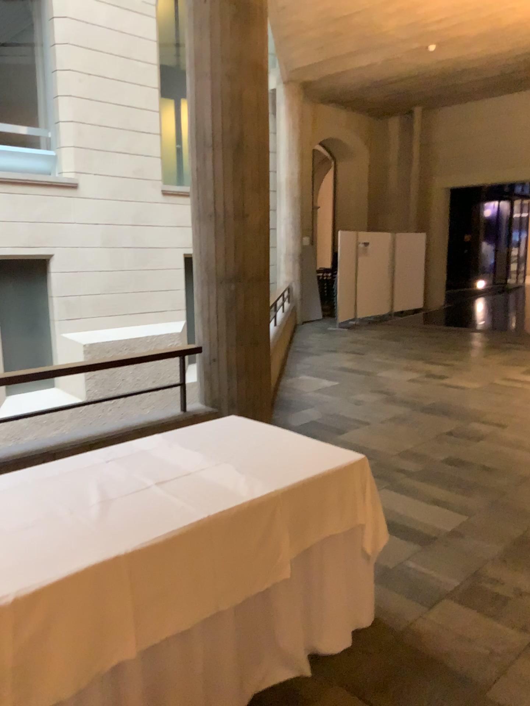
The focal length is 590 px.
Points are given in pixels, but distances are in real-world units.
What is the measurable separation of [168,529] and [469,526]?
2.21 meters

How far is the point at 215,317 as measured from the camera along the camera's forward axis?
3.93 m

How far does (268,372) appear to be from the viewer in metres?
4.38

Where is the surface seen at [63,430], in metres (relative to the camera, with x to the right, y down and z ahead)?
(-1.16, 0.49, 3.39)

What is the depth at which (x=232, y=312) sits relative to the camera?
3.90m

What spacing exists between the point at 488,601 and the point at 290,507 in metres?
1.21

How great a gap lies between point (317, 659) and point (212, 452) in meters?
0.91

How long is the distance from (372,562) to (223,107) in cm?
282

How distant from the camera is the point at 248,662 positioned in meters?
2.03

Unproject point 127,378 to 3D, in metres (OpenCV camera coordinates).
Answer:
(-0.86, 0.20, 3.66)

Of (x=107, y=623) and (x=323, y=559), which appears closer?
(x=107, y=623)

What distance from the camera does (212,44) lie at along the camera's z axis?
3660 mm

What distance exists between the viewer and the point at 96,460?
2396 millimetres

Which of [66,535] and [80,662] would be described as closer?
[80,662]

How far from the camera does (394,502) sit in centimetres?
371

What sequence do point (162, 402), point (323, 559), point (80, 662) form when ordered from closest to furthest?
point (80, 662) < point (323, 559) < point (162, 402)

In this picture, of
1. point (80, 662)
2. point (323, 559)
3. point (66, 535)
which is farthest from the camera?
point (323, 559)

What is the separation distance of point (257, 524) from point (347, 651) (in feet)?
2.63

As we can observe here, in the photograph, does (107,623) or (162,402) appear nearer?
(107,623)

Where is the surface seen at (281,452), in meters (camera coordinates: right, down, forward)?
(0.08, 0.46, 2.49)

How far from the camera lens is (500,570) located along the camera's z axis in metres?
2.89

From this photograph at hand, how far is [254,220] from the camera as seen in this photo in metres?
3.81

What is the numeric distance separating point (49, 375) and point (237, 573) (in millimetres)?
1793
